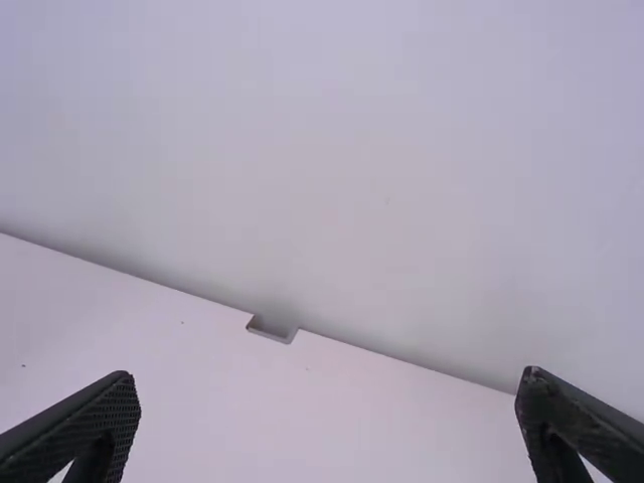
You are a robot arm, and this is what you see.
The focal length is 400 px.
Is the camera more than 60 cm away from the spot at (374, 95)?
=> no
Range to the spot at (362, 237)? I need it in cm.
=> 45.0 cm, roughly.
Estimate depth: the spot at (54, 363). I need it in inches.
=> It's about 17.7 in away.
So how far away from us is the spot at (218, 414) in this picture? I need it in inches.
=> Roughly 16.3 in from the viewpoint.
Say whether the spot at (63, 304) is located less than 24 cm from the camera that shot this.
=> no
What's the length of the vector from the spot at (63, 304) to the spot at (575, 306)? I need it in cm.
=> About 62.4 cm, straight-line.
